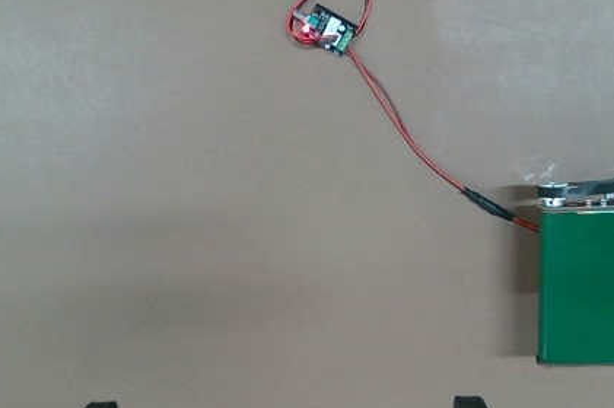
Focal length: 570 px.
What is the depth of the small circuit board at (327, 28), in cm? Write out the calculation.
True size ≈ 5.0 cm
Edge pixels: (306, 17), (349, 41)
Apparent size = √((349 − 306)² + (41 − 17)²) = 49 px
Distance = focal length × true size ÷ apparent size = 570 × 5.0 ÷ 49 = 58.2 cm
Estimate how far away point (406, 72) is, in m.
0.582
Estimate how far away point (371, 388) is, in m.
0.635
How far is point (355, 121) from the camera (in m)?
0.592
